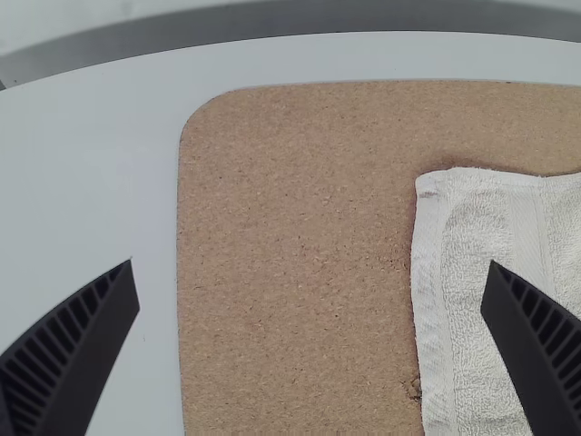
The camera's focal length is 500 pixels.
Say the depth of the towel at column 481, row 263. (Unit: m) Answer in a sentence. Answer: The estimated depth of the towel at column 481, row 263 from the camera is 0.261 m.
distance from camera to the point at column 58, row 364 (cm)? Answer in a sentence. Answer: The z-distance from the camera to the point at column 58, row 364 is 8.6 cm.
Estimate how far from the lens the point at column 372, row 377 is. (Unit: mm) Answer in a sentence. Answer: The point at column 372, row 377 has a depth from the camera of 240 mm.
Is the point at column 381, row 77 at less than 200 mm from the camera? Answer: No
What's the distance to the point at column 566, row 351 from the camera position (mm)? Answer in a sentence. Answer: Looking through the camera, the point at column 566, row 351 is about 90 mm away.
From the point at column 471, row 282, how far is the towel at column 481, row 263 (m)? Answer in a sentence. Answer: As the crow flies, the point at column 471, row 282 to the towel at column 481, row 263 is 0.012 m.
